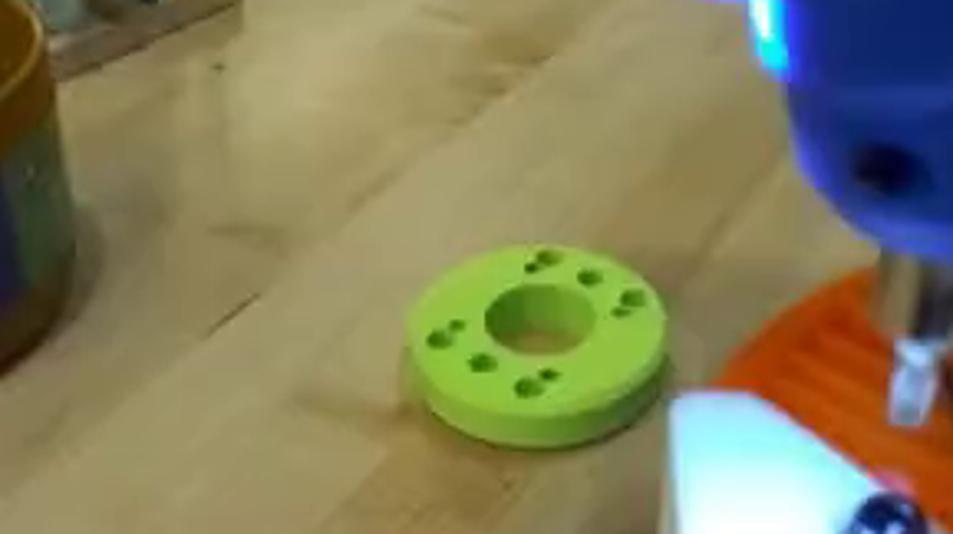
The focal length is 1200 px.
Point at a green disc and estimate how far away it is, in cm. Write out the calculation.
Position in the image: (539, 321)
Endpoints: (407, 346), (664, 346)
Size in pixels = 664 - 407 = 257 px
True size ~ 8.6 cm
Distance = focal length * true size / size in pixels = 1200 * 8.6 / 257 = 40.2 cm
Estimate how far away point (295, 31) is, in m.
0.630
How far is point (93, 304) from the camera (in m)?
0.446
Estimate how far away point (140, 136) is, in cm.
54.1
